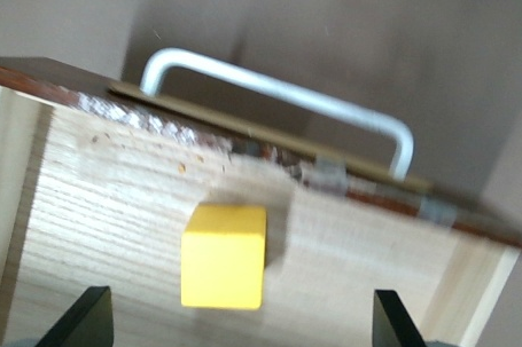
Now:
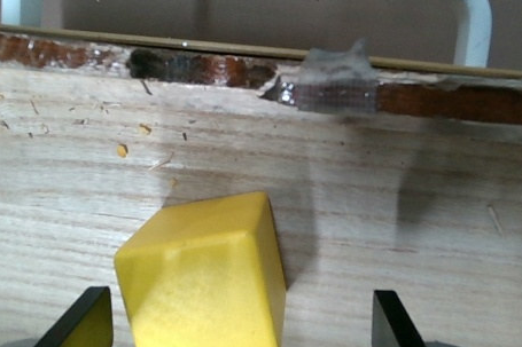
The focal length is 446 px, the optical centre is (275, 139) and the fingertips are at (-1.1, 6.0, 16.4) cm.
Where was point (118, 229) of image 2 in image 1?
[166, 216]
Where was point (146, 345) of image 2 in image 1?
[186, 287]
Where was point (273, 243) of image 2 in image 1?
[264, 243]
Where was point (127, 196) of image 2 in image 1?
[177, 196]
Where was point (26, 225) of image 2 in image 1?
[105, 201]
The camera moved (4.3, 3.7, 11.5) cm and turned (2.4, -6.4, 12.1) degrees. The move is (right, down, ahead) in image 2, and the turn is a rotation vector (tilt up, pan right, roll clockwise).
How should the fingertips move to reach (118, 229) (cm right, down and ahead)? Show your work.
Match in image 1: (166, 216)
Lens distortion: small
Corrected for the turn = (166, 216) rotated by (-2.4, 6.4, -12.1) degrees = (237, 249)
Parallax in x = 237 - 118 = 119 px
Pixels from centre = 237 - 275 = -38 px
Depth = (focal length · move right - pixels from centre · move ahead) / parallax = (446 · 4.3 - (-38) · 11.5) / 119 = (1917.8 - (-437)) / 119 = 2354.8 / 119 = 19.8 cm
Right of the camera = (x - centre x) · depth / focal length = (118 - 275) · 19.8 / 446 = -7.0 cm
Down from the camera = (y - centre y) · depth / focal length = (229 - 139) · 19.8 / 446 = 4.0 cm
Offset = (right, down, depth) - fingertips = (-7.0, 4.0, 19.8) - (-1.1, 6.0, 16.4) = (-5.9, -2.0, 3.4) cm
Between the fingers? no
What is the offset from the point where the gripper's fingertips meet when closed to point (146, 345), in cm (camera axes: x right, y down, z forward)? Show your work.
Match in image 1: (186, 287)
Lens distortion: small
Corrected for the turn = (186, 287) rotated by (-2.4, 6.4, -12.1) degrees = (270, 316)
Parallax in x = 270 - 146 = 124 px
Pixels from centre = 270 - 275 = -5 px
Depth = (focal length · move right - pixels from centre · move ahead) / parallax = (446 · 4.3 - (-5) · 11.5) / 124 = (1917.8 - (-57.5)) / 124 = 1975.3 / 124 = 15.9 cm
Right of the camera = (x - centre x) · depth / focal length = (146 - 275) · 15.9 / 446 = -4.6 cm
Down from the camera = (y - centre y) · depth / focal length = (345 - 139) · 15.9 / 446 = 7.3 cm
Offset = (right, down, depth) - fingertips = (-4.6, 7.3, 15.9) - (-1.1, 6.0, 16.4) = (-3.5, 1.3, -0.5) cm
Between the fingers? maybe
